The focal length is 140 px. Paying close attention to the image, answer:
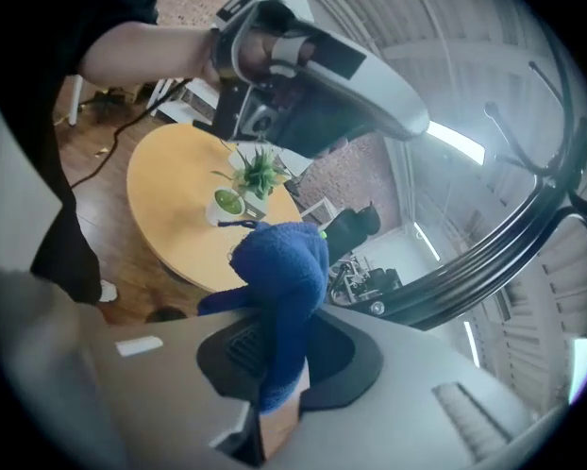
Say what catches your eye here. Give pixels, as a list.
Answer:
- pole [480, 266]
- cloth [281, 272]

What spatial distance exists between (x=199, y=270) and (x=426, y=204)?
4210 mm

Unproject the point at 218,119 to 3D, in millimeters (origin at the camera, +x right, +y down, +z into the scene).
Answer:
(-64, -98, 93)

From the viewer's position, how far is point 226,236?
425 mm

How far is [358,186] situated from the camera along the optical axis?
3.14m

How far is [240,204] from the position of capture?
0.44 m

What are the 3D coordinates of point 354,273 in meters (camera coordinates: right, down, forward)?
(0.979, 0.620, 2.160)

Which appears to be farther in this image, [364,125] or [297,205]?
[297,205]

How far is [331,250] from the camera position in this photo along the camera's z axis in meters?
1.11

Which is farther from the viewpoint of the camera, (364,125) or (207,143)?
(207,143)

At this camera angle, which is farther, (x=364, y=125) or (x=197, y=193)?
(x=197, y=193)

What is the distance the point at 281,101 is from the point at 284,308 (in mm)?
153

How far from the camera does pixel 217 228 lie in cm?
40.9

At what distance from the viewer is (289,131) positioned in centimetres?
11.6

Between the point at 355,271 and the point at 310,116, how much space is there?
241.9 centimetres

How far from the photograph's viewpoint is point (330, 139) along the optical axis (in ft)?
0.34

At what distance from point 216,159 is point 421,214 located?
4.72 meters

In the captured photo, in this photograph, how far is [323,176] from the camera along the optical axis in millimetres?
2874
